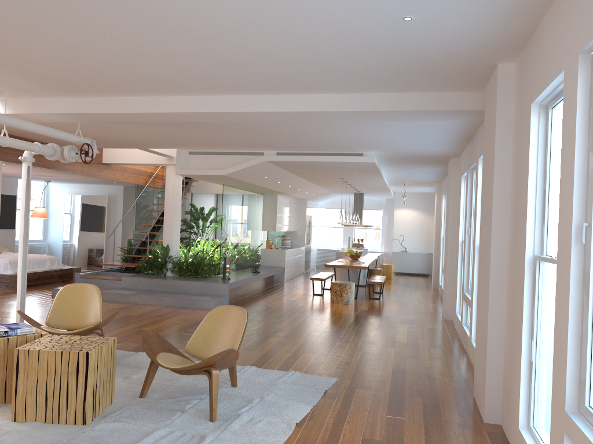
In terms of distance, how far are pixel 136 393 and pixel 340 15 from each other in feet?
11.0

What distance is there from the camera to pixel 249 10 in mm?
3191

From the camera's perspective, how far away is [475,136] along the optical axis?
6.42m

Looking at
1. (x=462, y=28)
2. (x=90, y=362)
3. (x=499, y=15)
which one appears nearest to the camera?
(x=499, y=15)

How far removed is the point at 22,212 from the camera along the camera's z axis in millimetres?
6163

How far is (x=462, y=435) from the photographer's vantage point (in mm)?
3723

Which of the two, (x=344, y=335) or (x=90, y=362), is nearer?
(x=90, y=362)

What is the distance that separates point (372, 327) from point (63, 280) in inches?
289

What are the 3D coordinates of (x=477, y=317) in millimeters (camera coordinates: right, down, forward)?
(1620, 858, 4597)

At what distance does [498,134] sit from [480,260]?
1.17m

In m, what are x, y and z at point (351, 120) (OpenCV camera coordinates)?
(0.59, -1.09, 5.53)

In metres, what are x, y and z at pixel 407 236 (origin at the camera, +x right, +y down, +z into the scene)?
(3.73, 0.47, 17.19)

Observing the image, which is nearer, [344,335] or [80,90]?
[80,90]

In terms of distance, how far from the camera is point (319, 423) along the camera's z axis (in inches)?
151

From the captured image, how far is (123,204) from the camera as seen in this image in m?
14.0

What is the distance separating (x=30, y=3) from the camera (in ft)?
10.6

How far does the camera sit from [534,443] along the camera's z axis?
122 inches

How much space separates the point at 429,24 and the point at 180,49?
6.17ft

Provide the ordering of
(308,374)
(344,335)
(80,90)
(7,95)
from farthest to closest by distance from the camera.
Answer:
(344,335), (7,95), (80,90), (308,374)

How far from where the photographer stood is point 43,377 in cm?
360

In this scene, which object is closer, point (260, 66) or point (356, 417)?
point (356, 417)

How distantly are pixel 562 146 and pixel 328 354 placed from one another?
3934mm

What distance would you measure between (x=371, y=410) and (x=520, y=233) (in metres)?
1.83
